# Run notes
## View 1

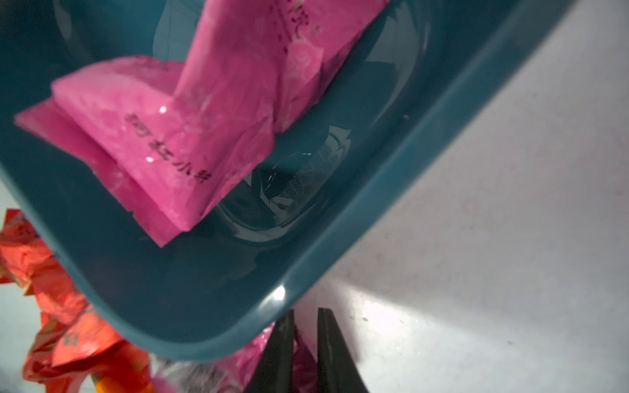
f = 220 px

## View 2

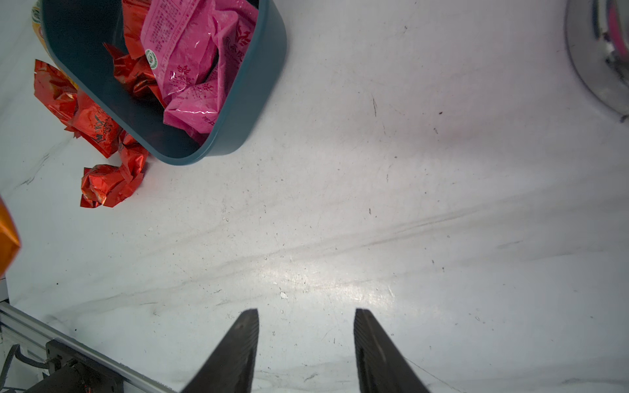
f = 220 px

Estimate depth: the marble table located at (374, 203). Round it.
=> Around 20cm
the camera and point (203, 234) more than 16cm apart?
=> Yes
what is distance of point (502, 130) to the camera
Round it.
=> Around 16cm
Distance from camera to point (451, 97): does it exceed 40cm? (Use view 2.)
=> No
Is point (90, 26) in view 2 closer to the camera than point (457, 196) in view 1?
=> No
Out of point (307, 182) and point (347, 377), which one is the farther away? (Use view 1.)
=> Point (307, 182)
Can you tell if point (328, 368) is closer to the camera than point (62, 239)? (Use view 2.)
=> Yes
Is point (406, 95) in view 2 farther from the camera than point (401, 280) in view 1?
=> Yes
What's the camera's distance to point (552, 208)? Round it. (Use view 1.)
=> Around 8cm
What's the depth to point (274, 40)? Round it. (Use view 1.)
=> Around 7cm
